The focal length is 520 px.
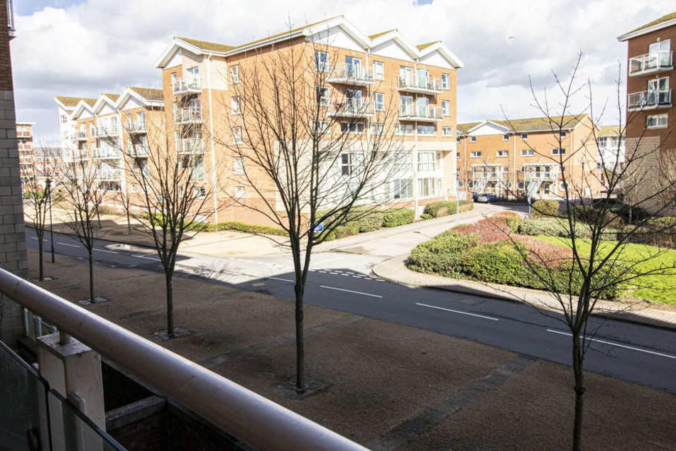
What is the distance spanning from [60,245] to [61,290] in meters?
16.2

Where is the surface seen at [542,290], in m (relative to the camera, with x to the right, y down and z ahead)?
(7.41, 2.34, 18.93)

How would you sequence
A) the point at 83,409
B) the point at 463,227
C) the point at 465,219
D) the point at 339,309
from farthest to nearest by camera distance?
the point at 465,219
the point at 463,227
the point at 339,309
the point at 83,409

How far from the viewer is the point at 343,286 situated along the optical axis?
66.7ft

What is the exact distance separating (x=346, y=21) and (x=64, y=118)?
4482 centimetres

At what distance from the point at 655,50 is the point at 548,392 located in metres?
33.4

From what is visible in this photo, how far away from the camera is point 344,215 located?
10.7m

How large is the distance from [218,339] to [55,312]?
12.4 meters

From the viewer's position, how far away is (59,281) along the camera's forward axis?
2190cm

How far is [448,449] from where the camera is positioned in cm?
810

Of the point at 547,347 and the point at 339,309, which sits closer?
the point at 547,347

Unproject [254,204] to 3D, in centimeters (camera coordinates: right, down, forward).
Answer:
(-578, -143, 3587)

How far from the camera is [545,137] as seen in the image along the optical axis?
60968 mm

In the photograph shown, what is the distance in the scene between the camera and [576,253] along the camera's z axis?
304 inches

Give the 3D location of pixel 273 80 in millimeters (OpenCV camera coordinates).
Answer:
(-1363, -3075, 10954)

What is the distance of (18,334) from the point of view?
22.4 ft

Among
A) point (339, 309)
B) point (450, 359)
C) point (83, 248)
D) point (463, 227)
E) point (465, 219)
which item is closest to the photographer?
point (450, 359)

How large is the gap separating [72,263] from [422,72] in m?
29.6

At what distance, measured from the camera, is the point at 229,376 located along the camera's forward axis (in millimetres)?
10913

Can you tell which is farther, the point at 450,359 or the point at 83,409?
the point at 450,359

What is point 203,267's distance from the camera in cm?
2479

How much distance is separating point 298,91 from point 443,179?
31161 millimetres

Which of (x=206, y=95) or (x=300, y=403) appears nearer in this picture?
(x=300, y=403)
